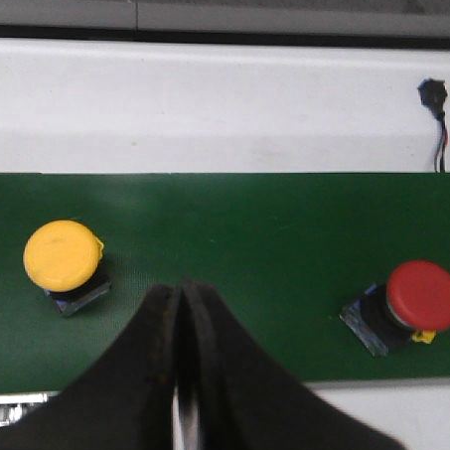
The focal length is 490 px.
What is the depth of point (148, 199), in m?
0.343
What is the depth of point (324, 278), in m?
0.328
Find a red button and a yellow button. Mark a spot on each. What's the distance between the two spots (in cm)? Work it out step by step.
Red button: pixel (424, 294), depth ≈ 26.5 cm
Yellow button: pixel (63, 250), depth ≈ 27.2 cm
Offset in the image plane ≈ 19.8 cm
Depth offset = 27.2 - 26.5 = 0.7 cm
Total distance = √(offset in the image plane² + depth offset²) = √(19.8² + 0.7²) = 19.8 cm
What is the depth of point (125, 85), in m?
0.462
